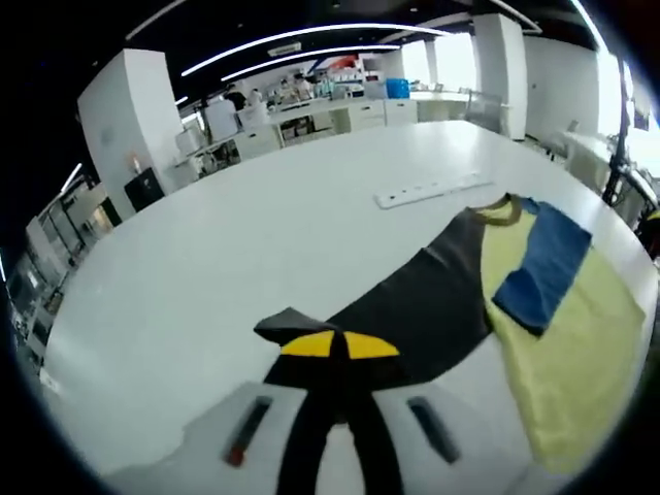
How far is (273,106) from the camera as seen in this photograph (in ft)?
13.879

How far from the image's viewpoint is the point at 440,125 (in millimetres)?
826

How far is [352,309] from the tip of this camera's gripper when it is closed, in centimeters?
12.0

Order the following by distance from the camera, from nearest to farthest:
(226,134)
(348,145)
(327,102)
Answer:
(348,145) < (226,134) < (327,102)

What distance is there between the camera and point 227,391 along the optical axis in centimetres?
17.6

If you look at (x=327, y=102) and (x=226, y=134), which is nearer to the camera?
(x=226, y=134)

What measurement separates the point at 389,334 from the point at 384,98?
2741 millimetres

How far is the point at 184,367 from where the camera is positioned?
0.197 meters

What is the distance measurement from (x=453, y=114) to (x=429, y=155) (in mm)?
2876

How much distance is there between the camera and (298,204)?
1.455 ft

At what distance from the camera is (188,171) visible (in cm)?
207.3

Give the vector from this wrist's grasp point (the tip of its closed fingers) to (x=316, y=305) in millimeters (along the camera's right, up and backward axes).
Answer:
(-23, -27, -130)

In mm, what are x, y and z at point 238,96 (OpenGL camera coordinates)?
(-1872, 2761, -3146)

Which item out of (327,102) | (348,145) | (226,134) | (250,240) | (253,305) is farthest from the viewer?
(327,102)

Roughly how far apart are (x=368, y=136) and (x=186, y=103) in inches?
243.49

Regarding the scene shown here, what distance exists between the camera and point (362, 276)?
276mm

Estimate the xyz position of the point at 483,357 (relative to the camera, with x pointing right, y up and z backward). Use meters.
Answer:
(0.150, -0.119, -0.162)

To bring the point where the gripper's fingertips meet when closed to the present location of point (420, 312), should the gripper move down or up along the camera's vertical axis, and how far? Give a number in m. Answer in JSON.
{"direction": "down", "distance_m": 0.028}

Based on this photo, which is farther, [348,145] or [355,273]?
[348,145]

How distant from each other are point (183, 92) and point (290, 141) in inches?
144.63

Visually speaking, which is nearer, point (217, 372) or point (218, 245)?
point (217, 372)

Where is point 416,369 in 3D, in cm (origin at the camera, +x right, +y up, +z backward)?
(7.6, -12.4, -17.4)

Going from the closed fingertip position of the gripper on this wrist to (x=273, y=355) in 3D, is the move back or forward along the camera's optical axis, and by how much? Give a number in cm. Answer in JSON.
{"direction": "forward", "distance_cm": 8.6}

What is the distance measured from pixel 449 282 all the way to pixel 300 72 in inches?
262.33

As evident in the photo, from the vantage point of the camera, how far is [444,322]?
204mm

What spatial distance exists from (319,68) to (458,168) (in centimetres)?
639.4

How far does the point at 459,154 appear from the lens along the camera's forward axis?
1.764 feet
